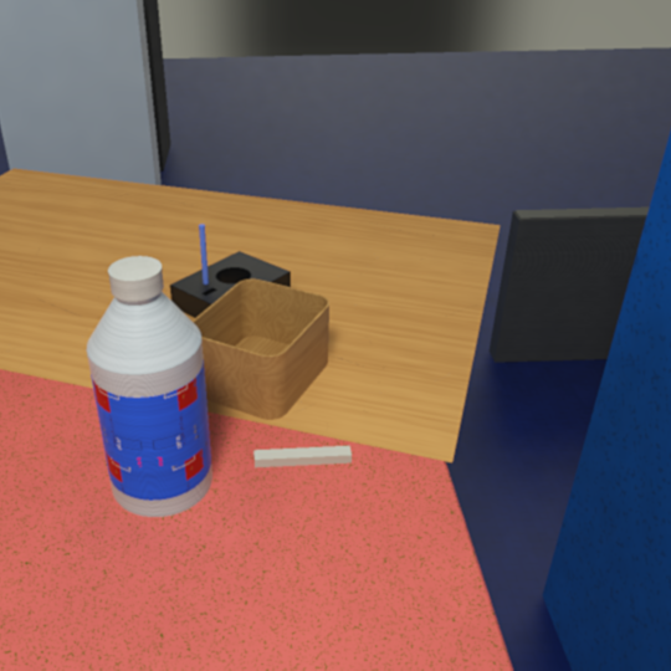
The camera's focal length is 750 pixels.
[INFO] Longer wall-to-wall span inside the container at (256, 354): 9.6cm
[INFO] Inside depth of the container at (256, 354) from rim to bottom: 5.6cm
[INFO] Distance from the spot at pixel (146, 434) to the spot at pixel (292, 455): 11.9cm
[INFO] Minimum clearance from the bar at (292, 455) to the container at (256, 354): 4.1cm
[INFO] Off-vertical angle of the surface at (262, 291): 0 deg
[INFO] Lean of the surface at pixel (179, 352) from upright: 33 deg
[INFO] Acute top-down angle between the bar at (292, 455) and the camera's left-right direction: 7 deg
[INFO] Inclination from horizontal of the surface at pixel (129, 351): 57 deg
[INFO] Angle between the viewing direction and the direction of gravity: 57 deg
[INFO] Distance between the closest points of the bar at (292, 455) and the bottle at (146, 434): 3.0cm
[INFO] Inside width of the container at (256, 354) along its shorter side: 8.0cm
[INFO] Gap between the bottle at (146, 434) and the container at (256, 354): 5.5cm
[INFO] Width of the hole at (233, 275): 3.4cm
